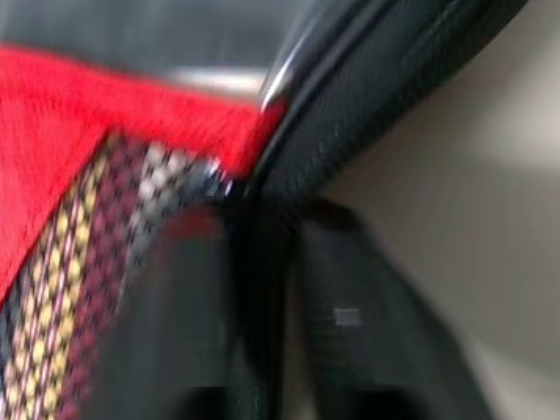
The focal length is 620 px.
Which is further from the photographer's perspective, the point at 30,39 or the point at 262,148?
the point at 30,39

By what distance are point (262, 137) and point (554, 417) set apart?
6.0 centimetres

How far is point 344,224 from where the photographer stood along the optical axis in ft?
0.268

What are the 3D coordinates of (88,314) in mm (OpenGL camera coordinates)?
(-34, -19, -109)

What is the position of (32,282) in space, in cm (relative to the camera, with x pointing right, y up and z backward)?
(-4.8, -1.4, -11.7)

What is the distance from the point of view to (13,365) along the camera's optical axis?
0.119 metres

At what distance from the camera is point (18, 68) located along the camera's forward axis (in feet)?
0.405

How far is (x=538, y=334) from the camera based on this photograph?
0.100m

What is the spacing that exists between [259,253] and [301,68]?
2.7cm

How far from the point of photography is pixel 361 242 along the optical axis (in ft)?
0.257

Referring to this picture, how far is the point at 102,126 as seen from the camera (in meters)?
0.109

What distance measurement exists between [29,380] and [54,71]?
0.200 feet

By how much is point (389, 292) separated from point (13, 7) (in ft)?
0.346

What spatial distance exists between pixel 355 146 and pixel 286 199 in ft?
0.039

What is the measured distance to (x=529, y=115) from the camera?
0.098 metres

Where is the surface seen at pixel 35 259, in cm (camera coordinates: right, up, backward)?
(-4.8, -1.0, -11.6)

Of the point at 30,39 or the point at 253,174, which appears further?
the point at 30,39

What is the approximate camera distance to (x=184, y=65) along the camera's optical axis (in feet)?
0.337

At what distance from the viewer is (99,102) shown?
11.0 cm

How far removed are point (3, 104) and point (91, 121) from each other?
28 millimetres
